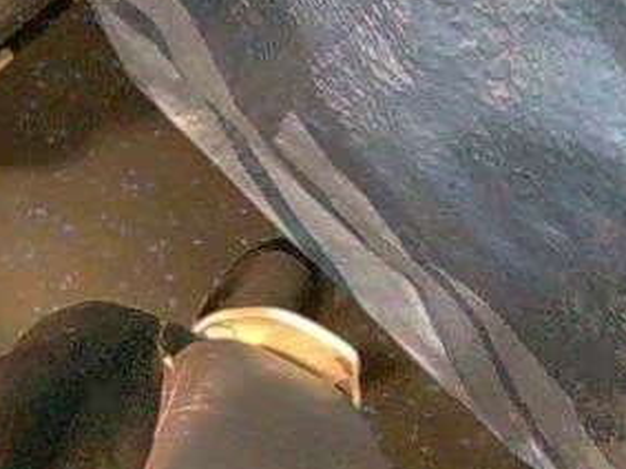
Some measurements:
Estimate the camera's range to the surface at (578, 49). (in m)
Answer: 0.107 metres
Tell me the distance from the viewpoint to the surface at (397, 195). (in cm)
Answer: 18.9 centimetres
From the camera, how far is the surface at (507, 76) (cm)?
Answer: 12.3 centimetres
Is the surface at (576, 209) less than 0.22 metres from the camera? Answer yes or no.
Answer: yes
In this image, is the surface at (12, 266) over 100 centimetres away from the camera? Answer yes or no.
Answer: no
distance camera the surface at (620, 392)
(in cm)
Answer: 17.5 centimetres
